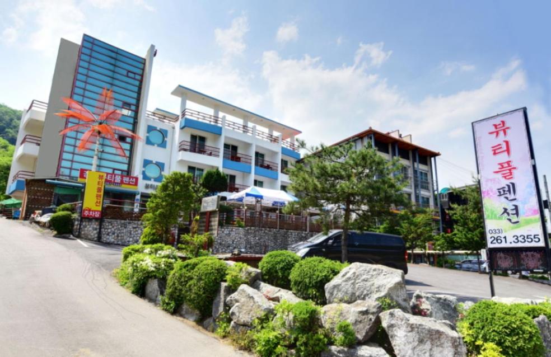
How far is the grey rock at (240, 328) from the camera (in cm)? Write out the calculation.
Endpoints: (230, 323), (249, 330)
Physical span ≈ 34.5 cm
Span in the image = √((249 − 230)² + (330 − 323)²) = 20 px
Focal length ≈ 320 px
Depth = focal length × physical span / span in the image = 320 × 34.5 / 20 = 552.0 cm
